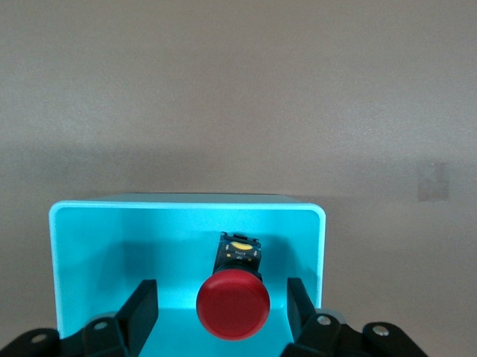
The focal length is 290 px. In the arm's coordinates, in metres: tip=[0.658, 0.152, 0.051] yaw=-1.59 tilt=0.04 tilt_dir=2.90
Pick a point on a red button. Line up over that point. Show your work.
Red button: pixel (232, 304)
Where the gripper would land: (222, 290)
Gap right in the picture: about 0.007 m
Gap up in the picture: about 0.004 m
Picture right, in the arm's axes = (cos(yaw), sin(yaw)) = (cos(-1.59), sin(-1.59)) = (-0.019, -1.000)
Picture up, in the arm's axes = (-sin(yaw), cos(yaw)) = (1.000, -0.019)
Move = gap right * picture right + gap up * picture up = 0.007 * (-0.019, -1.000) + 0.004 * (1.000, -0.019) = (0.004, -0.007) m
Goal = tip + move = (0.658, 0.152) + (0.004, -0.007) = (0.662, 0.145) m
Length of the move = sqrt(0.004^2 + (-0.007)^2) = 0.008 m
Lined up before the move (within 0.02 m)? 0.008 < 0.02, so yes
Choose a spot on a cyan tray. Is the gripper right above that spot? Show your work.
Cyan tray: pixel (186, 215)
Where the gripper would land: (222, 290)
Gap right in the picture: about -0.030 m
Gap up in the picture: about 0.030 m
Picture right, in the arm's axes = (cos(yaw), sin(yaw)) = (cos(-1.59), sin(-1.59)) = (-0.019, -1.000)
Picture up, in the arm's axes = (-sin(yaw), cos(yaw)) = (1.000, -0.019)
Move = gap right * picture right + gap up * picture up = -0.030 * (-0.019, -1.000) + 0.030 * (1.000, -0.019) = (0.031, 0.029) m
Goal = tip + move = (0.658, 0.152) + (0.031, 0.029) = (0.689, 0.181) m
Length of the move = sqrt(0.031^2 + 0.029^2) = 0.042 m
Lined up (within 0.02 m)? 0.042 >= 0.02, so no
